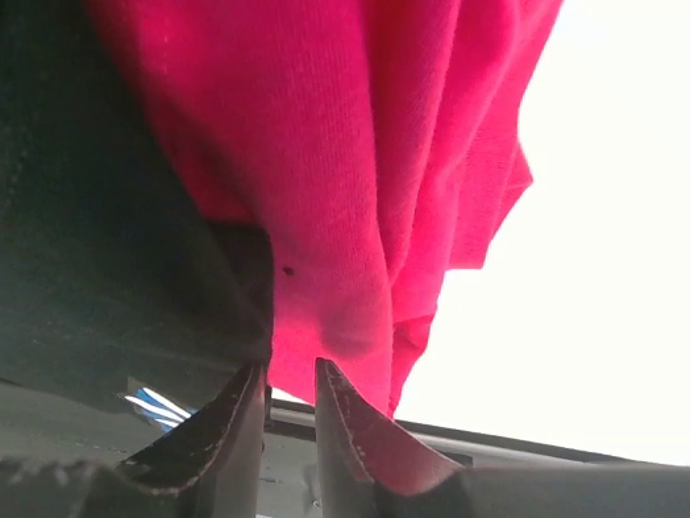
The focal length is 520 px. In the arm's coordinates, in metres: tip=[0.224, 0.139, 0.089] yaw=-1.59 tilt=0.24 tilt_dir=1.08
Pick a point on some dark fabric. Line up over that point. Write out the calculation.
Dark fabric: pixel (140, 299)
Going straight down, the gripper lands at: (300, 325)
Gap right in the image: about -0.032 m
Gap up in the image: about 0.035 m
Image right, in the arm's axes = (cos(yaw), sin(yaw)) = (cos(-1.59), sin(-1.59)) = (-0.019, -1.000)
Image up, in the arm's axes = (-sin(yaw), cos(yaw)) = (1.000, -0.019)
Move = gap right * image right + gap up * image up = -0.032 * (-0.019, -1.000) + 0.035 * (1.000, -0.019) = (0.036, 0.031) m
New position = tip + move = (0.224, 0.139) + (0.036, 0.031) = (0.260, 0.170) m
Distance to move = sqrt(0.036^2 + 0.031^2) = 0.048 m
Lined up before moving (within 0.02 m)? 0.048 >= 0.02, so no
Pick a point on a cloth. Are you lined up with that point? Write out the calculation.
Cloth: pixel (339, 119)
Going straight down, the gripper lands at: (300, 325)
Gap right in the image: about 0.010 m
Gap up in the image: about 0.078 m
Image right, in the arm's axes = (cos(yaw), sin(yaw)) = (cos(-1.59), sin(-1.59)) = (-0.019, -1.000)
Image up, in the arm's axes = (-sin(yaw), cos(yaw)) = (1.000, -0.019)
Move = gap right * image right + gap up * image up = 0.010 * (-0.019, -1.000) + 0.078 * (1.000, -0.019) = (0.078, -0.011) m
New position = tip + move = (0.224, 0.139) + (0.078, -0.011) = (0.302, 0.128) m
Distance to move = sqrt(0.078^2 + (-0.011)^2) = 0.079 m
Lined up (within 0.02 m)? 0.079 >= 0.02, so no
